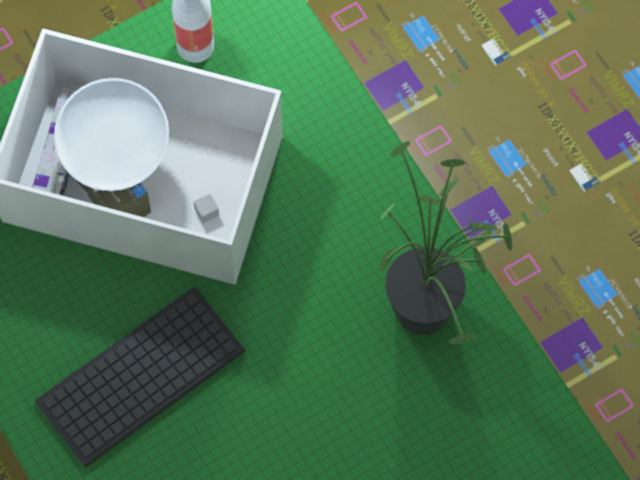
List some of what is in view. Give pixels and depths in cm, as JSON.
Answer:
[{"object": "bowl", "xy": [111, 134], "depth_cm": 346.2}]

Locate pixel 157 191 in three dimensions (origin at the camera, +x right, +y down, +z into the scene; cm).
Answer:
(-25.5, -7.6, 353.1)

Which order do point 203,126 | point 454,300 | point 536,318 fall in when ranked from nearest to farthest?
point 454,300, point 203,126, point 536,318

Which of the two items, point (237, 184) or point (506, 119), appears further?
point (506, 119)

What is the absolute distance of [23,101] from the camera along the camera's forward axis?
342.6 centimetres

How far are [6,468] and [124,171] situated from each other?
0.831 meters

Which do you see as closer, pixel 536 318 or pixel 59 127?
pixel 59 127

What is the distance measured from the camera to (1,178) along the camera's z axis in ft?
11.210

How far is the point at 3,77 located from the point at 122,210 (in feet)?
3.199

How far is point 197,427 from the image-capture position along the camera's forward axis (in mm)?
3395

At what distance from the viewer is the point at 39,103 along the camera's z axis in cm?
352.9

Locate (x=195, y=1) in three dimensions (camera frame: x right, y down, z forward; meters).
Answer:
(-0.191, -0.366, 3.455)

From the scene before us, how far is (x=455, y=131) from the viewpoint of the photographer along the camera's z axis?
4.285m

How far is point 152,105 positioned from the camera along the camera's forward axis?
3.443 meters

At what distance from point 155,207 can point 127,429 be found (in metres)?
0.366

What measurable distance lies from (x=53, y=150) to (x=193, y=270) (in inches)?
11.53

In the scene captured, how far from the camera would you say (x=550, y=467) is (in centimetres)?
337.3

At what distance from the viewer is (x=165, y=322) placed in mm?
3437
